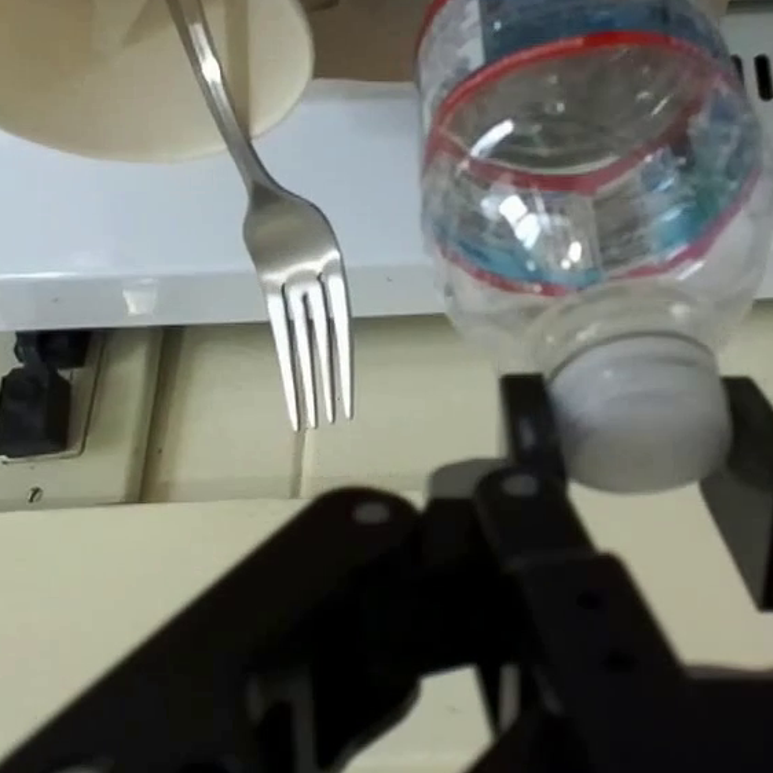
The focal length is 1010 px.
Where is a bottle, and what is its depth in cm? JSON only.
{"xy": [594, 150], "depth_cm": 16.9}
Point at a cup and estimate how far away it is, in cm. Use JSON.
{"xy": [39, 33], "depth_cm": 27.0}
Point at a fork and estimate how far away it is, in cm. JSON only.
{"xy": [289, 235], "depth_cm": 26.4}
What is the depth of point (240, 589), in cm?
10.5
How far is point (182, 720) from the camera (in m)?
0.09
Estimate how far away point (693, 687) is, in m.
0.09
